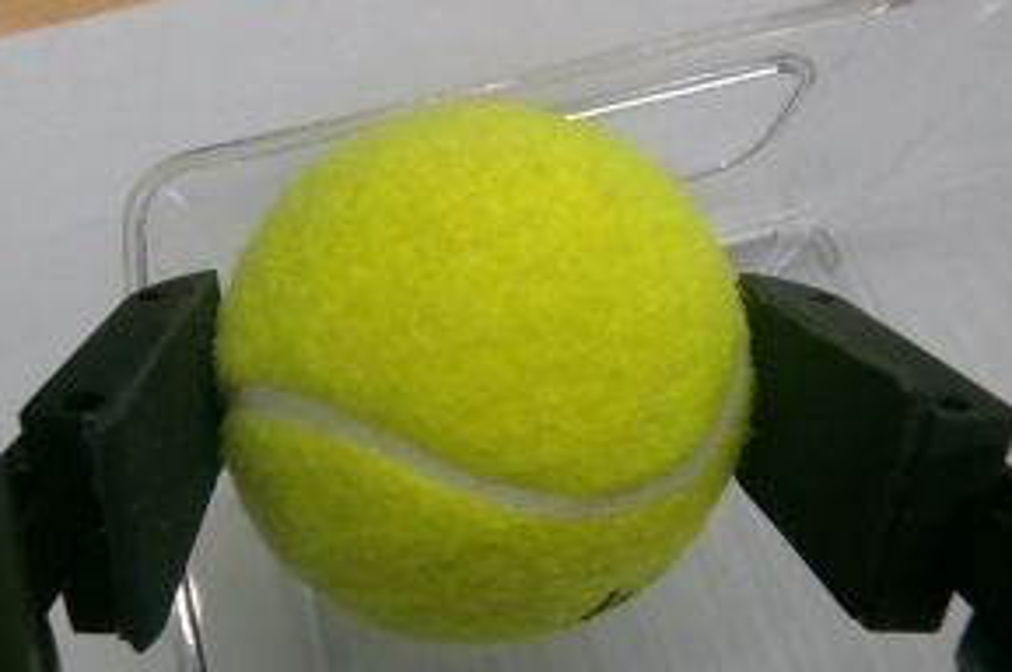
<question>Do you see a fuzzy yellow tennis ball anywhere?</question>
<answer>Yes</answer>
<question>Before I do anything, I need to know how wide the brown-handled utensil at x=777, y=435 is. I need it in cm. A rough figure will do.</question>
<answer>No brown-handled utensil visible</answer>
